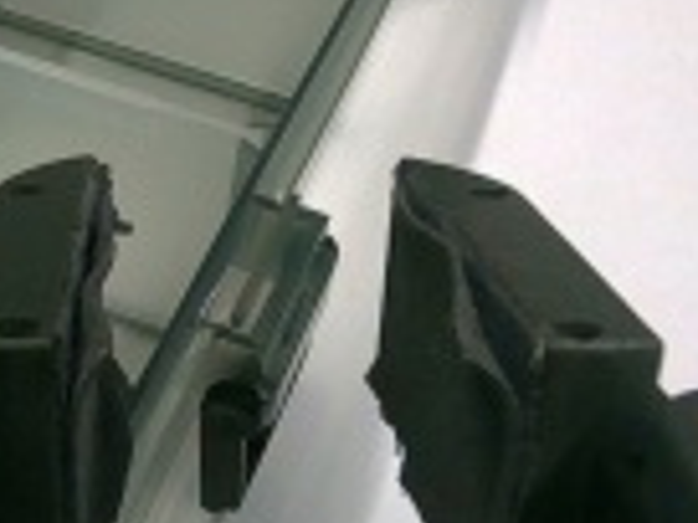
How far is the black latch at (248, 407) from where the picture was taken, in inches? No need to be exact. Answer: 4in.
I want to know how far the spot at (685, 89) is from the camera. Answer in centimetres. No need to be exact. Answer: 20cm.
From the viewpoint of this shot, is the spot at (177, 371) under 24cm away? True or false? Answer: True.
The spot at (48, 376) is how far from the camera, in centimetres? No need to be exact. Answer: 7cm.
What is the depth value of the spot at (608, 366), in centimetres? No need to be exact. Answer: 7cm.
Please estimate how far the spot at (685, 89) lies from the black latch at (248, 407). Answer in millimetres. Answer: 117mm.
